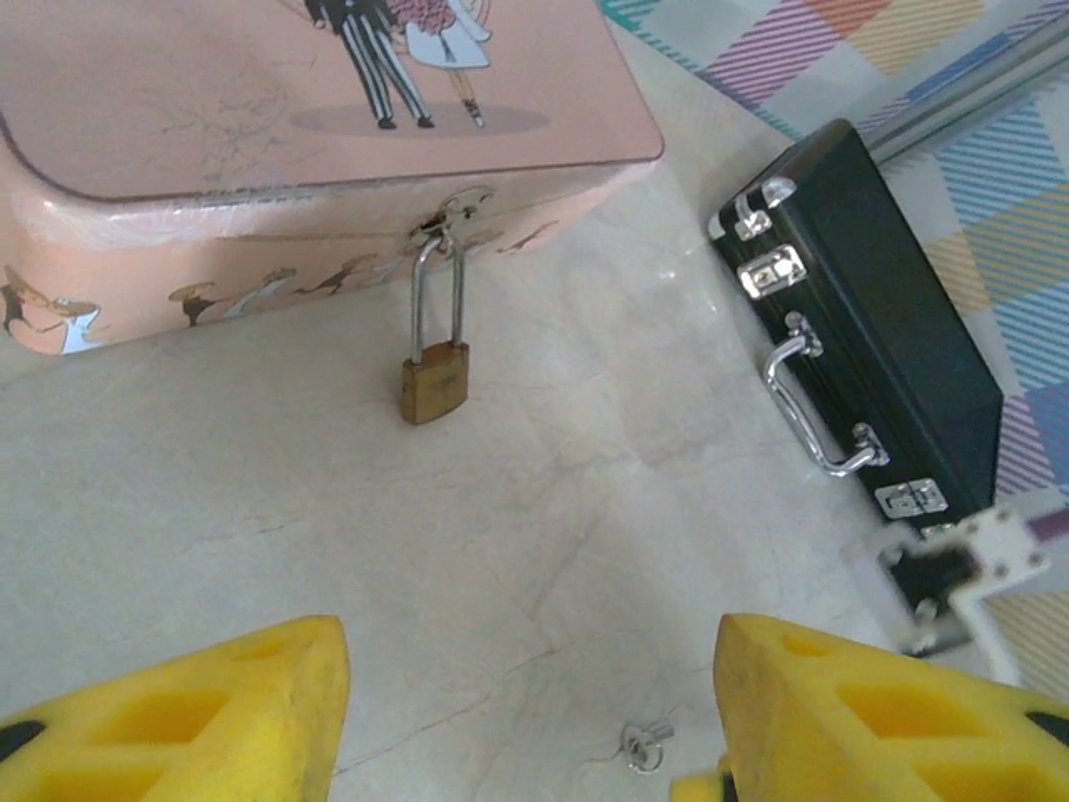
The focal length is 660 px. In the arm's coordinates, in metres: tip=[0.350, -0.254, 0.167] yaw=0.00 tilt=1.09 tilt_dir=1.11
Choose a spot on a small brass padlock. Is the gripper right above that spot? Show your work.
Small brass padlock: at (436, 381)
Going straight down, the gripper lands at: (213, 691)
Gap right in the picture: about 0.054 m
Gap up in the picture: about 0.111 m
Picture right, in the arm's axes = (cos(yaw), sin(yaw)) = (cos(0.00), sin(0.00)) = (1.000, 0.000)
Picture up, in the arm's axes = (-sin(yaw), cos(yaw)) = (0.000, 1.000)
Move = gap right * picture right + gap up * picture up = 0.054 * (1.000, 0.000) + 0.111 * (0.000, 1.000) = (0.054, 0.111) m
Goal = tip + move = (0.350, -0.254) + (0.054, 0.111) = (0.404, -0.143) m
Length of the move = sqrt(0.054^2 + 0.111^2) = 0.123 m
Lined up (within 0.02 m)? 0.123 >= 0.02, so no
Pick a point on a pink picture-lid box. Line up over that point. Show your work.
Pink picture-lid box: at (253, 151)
Going straight down, the gripper lands at: (213, 691)
Gap right in the picture: about -0.040 m, ignoring height (the point only appears right of the landing spot because of the viewpoint)
Gap up in the picture: about 0.117 m
Picture right, in the arm's axes = (cos(yaw), sin(yaw)) = (cos(0.00), sin(0.00)) = (1.000, 0.000)
Picture up, in the arm's axes = (-sin(yaw), cos(yaw)) = (0.000, 1.000)
Move = gap right * picture right + gap up * picture up = -0.040 * (1.000, 0.000) + 0.117 * (0.000, 1.000) = (-0.040, 0.117) m
Goal = tip + move = (0.350, -0.254) + (-0.040, 0.117) = (0.310, -0.137) m
Length of the move = sqrt((-0.040)^2 + 0.117^2) = 0.124 m
Already lined up (within 0.02 m)? 0.124 >= 0.02, so no
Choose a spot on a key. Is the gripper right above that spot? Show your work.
Key: at (643, 739)
Going straight down, the gripper lands at: (213, 691)
Gap right in the picture: about 0.185 m
Gap up in the picture: about -0.015 m
Picture right, in the arm's axes = (cos(yaw), sin(yaw)) = (cos(0.00), sin(0.00)) = (1.000, 0.000)
Picture up, in the arm's axes = (-sin(yaw), cos(yaw)) = (0.000, 1.000)
Move = gap right * picture right + gap up * picture up = 0.185 * (1.000, 0.000) + (-0.015) * (0.000, 1.000) = (0.185, -0.015) m
Goal = tip + move = (0.350, -0.254) + (0.185, -0.015) = (0.535, -0.269) m
Length of the move = sqrt(0.185^2 + (-0.015)^2) = 0.186 m
Lined up (within 0.02 m)? 0.186 >= 0.02, so no
